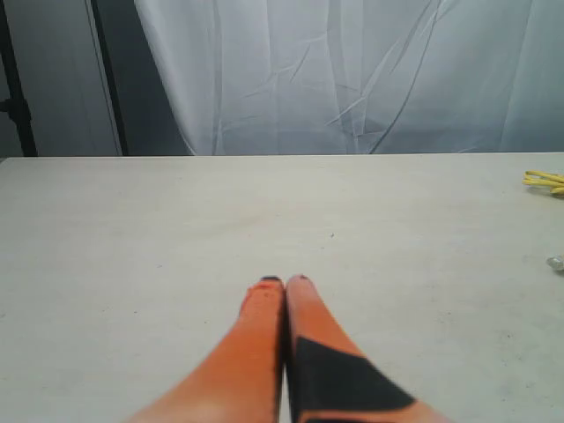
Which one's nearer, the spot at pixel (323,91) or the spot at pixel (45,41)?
the spot at pixel (323,91)
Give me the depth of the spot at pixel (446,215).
53.3 centimeters
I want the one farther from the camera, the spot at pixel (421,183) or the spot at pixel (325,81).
the spot at pixel (325,81)
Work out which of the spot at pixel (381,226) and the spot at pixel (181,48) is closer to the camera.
the spot at pixel (381,226)
